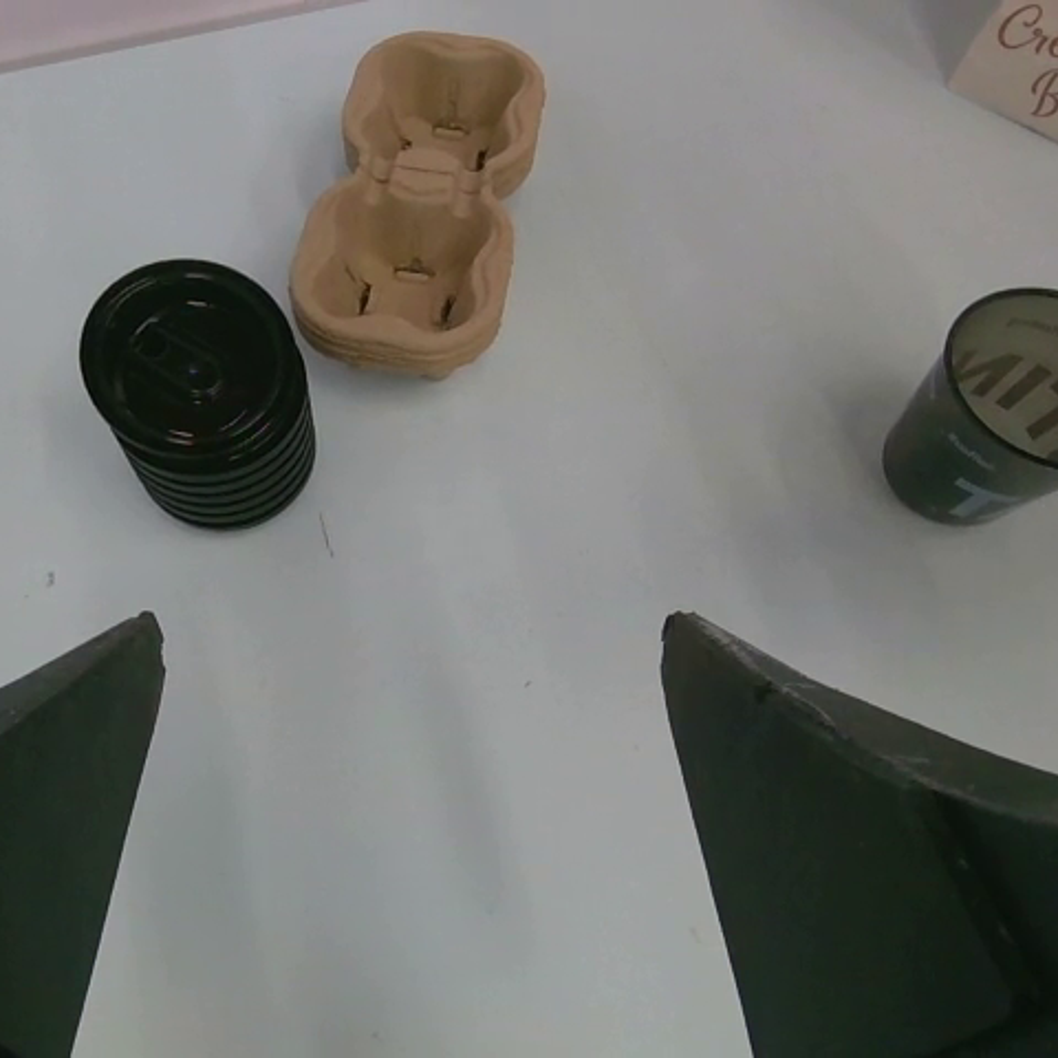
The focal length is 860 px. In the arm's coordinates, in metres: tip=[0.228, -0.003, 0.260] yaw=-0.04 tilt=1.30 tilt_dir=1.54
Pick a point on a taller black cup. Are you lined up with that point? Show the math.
Taller black cup: at (955, 441)
Where the gripper would land, going straight down: (441, 808)
Gap right in the image ≈ 0.222 m
Gap up in the image ≈ 0.138 m
Image right, in the arm's axes = (cos(yaw), sin(yaw)) = (cos(-0.04), sin(-0.04)) = (0.999, -0.040)
Image up, in the arm's axes = (-sin(yaw), cos(yaw)) = (0.040, 0.999)
Move = gap right × image right + gap up × image up = 0.222 × (0.999, -0.040) + 0.138 × (0.040, 0.999) = (0.227, 0.129) m
Target = tip + move = (0.228, -0.003) + (0.227, 0.129) = (0.455, 0.126) m
Distance to move = √(0.227² + 0.129²) = 0.261 m
Lined up (within 0.02 m)? 0.261 ≥ 0.02, so no
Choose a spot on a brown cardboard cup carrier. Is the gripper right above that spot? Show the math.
Brown cardboard cup carrier: at (402, 265)
Where the gripper would land, going straight down: (441, 808)
Gap right in the image ≈ -0.016 m
Gap up in the image ≈ 0.280 m
Image right, in the arm's axes = (cos(yaw), sin(yaw)) = (cos(-0.04), sin(-0.04)) = (0.999, -0.040)
Image up, in the arm's axes = (-sin(yaw), cos(yaw)) = (0.040, 0.999)
Move = gap right × image right + gap up × image up = -0.016 × (0.999, -0.040) + 0.280 × (0.040, 0.999) = (-0.005, 0.280) m
Target = tip + move = (0.228, -0.003) + (-0.005, 0.280) = (0.223, 0.277) m
Distance to move = √((-0.005)² + 0.280²) = 0.280 m
Lined up (within 0.02 m)? 0.280 ≥ 0.02, so no
